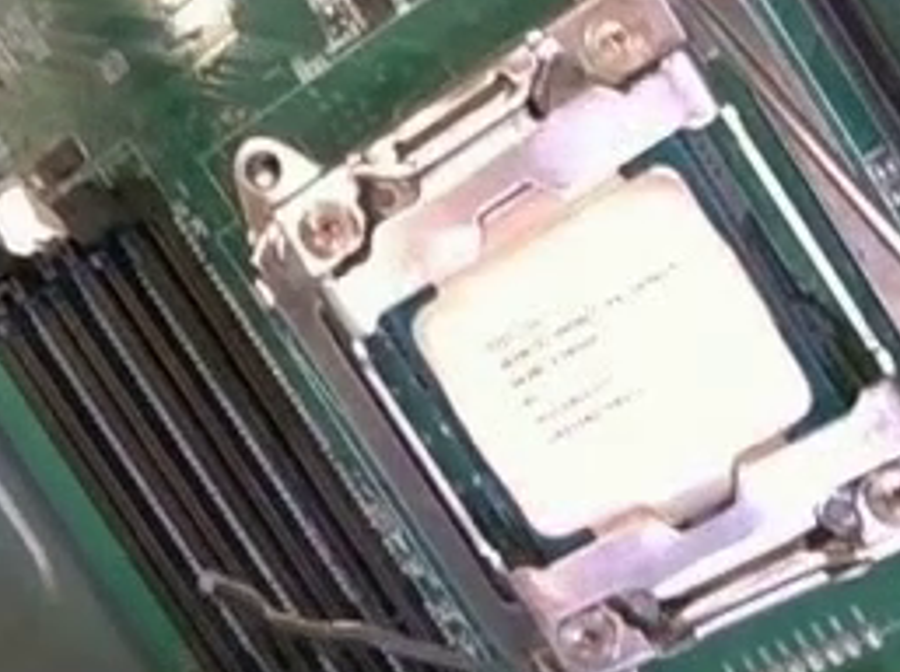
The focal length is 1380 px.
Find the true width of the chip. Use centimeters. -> The span of the chip from edge to edge is 4.2 cm.
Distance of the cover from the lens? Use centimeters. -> In this image, the depth of the cover is roughly 17.9 cm.
